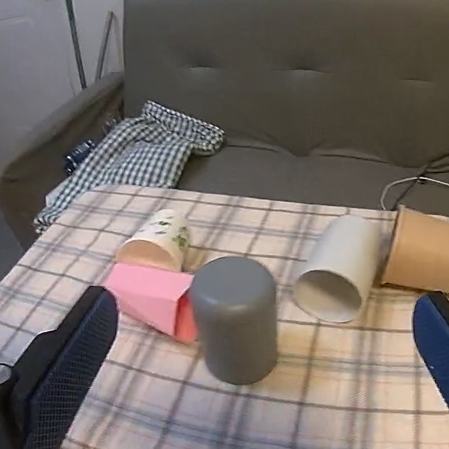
Can the hand, opened 100mm, get around the white cup at (337, 268)? (yes/no)
Yes.
Out of the counter at (332, 403) and the tan cup at (428, 257), which is closer in?
The counter is the nearer one.
Farther one, the grey cup at (234, 318) or the white cup at (337, 268)?
That would be the white cup.
From the grey cup at (234, 318), how far is the pink cup at (155, 290)?
Best guess: 105mm.
